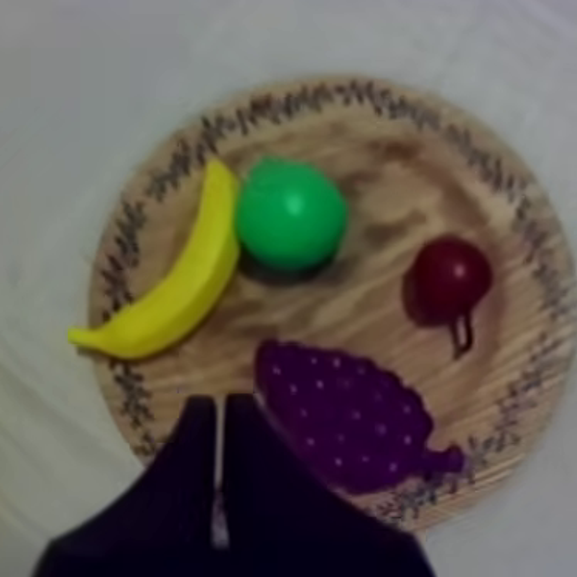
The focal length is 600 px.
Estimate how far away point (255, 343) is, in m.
0.387
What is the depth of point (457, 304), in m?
0.329
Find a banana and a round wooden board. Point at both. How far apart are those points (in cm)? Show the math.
Banana: at (158, 320), depth ≈ 36.6 cm
Round wooden board: at (432, 181), depth ≈ 38.6 cm
Gap in the image plane ≈ 20.8 cm
Depth gap = 38.6 - 36.6 = 2.0 cm
Total distance = sqrt(gap in the image plane^2 + depth gap^2) = sqrt(20.8^2 + 2.0^2) = 20.9 cm
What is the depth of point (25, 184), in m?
0.466
